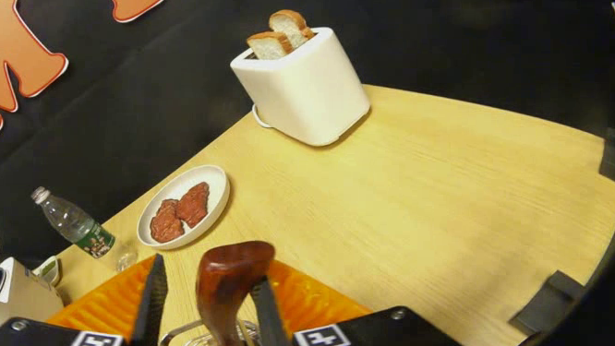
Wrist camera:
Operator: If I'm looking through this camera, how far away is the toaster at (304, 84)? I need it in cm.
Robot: 36.9 cm
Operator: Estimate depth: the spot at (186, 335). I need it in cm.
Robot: 27.9 cm
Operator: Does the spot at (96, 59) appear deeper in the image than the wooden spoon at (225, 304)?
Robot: yes
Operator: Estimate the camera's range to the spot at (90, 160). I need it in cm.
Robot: 58.5 cm
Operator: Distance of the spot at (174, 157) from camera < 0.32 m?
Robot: no
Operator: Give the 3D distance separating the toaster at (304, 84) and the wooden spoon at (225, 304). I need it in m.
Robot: 0.322 m
